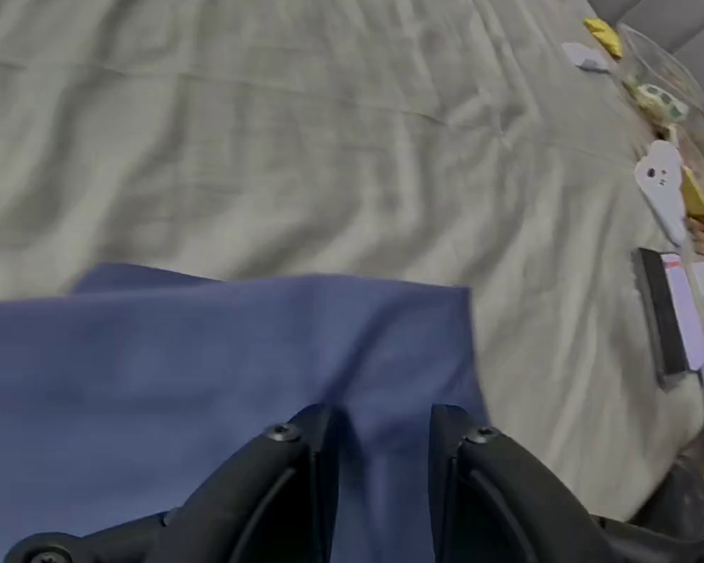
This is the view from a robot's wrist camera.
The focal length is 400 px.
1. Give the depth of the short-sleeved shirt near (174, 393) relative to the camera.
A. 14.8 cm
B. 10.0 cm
A. 14.8 cm
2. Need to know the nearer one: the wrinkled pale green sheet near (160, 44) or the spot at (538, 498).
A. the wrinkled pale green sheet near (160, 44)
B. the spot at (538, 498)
B. the spot at (538, 498)
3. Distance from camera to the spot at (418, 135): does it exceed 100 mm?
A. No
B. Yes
B. Yes
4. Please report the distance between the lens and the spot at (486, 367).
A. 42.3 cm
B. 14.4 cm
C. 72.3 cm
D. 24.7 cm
D. 24.7 cm
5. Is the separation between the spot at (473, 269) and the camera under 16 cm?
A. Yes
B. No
B. No
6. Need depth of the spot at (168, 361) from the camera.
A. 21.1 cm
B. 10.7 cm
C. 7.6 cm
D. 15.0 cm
D. 15.0 cm
